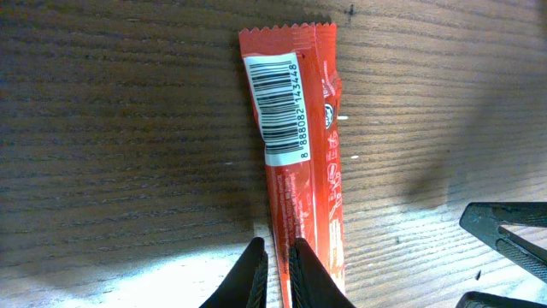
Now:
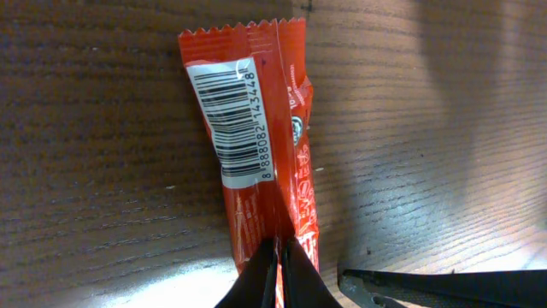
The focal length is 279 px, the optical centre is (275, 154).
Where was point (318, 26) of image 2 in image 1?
[357, 28]
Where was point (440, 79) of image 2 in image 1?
[466, 80]
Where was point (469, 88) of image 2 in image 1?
[494, 89]
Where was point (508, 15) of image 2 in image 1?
[532, 22]
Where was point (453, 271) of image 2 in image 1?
[479, 273]
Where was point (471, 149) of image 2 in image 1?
[496, 148]
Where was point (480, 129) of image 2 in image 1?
[505, 129]
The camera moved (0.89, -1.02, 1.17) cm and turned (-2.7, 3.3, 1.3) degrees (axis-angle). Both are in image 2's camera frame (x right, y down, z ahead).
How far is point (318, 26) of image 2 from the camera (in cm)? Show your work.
In image 1: (357, 28)
Lens distortion: small
Without the rotation = (357, 28) rotated by (2.7, -3.3, -1.3) degrees = (338, 12)
Shift in x = 338 - 318 = 20 px
Pixels from centre = 338 - 275 = 63 px
Depth = (focal length * move right - pixels from centre * move ahead) / shift = (279 * 0.89 - 63 * 1.17) / 20 = (248.31 - 73.71) / 20 = 174.6 / 20 = 8.7 cm
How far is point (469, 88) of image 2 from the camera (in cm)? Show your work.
In image 1: (494, 89)
Lens distortion: small
Without the rotation = (494, 89) rotated by (2.7, -3.3, -1.3) degrees = (470, 73)
Shift in y = 73 - 88 = -15 px
Pixels from centre = 73 - 154 = -81 px
Depth = (focal length * move down - pixels from centre * move ahead) / shift = (279 * (-1.02) - (-81) * 1.17) / (-15) = (-284.58 - (-94.77)) / (-15) = -189.81 / (-15) = 12.7 cm
